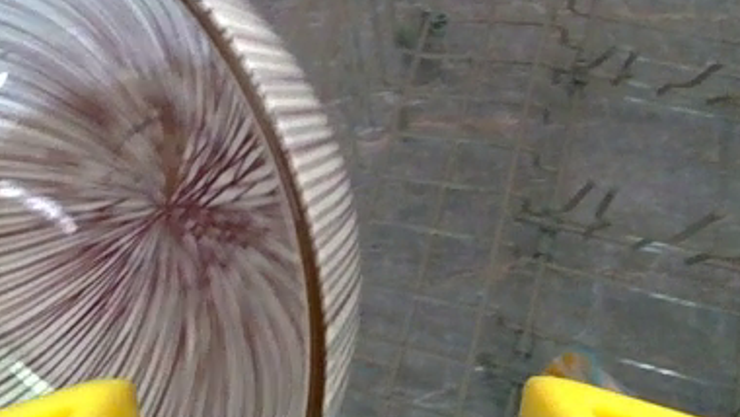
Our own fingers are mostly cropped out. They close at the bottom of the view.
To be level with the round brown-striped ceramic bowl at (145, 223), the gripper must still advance 6.5 cm.
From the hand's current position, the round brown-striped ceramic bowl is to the left.
